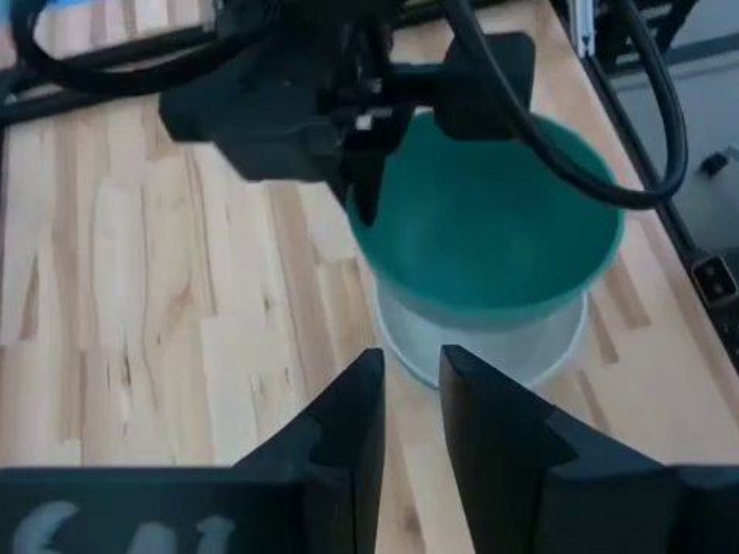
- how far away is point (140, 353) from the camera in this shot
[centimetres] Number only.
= 51.6
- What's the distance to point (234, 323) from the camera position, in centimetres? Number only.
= 52.0
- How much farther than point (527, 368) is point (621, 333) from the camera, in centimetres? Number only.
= 10.6
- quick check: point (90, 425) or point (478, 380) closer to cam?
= point (478, 380)
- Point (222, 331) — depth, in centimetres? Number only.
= 51.7
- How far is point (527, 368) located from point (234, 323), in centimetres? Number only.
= 29.7
